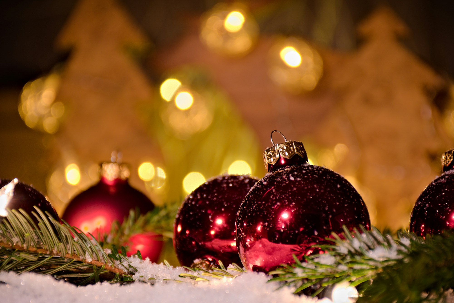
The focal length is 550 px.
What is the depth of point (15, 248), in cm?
23.1
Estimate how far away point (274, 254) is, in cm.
21.8
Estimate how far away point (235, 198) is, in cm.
25.7
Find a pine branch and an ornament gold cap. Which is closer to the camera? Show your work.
Pine branch: at (140, 225), depth: about 30.4 cm
Ornament gold cap: at (284, 154), depth: about 23.9 cm
Comparison: 23.9 < 30.4
Closer: ornament gold cap
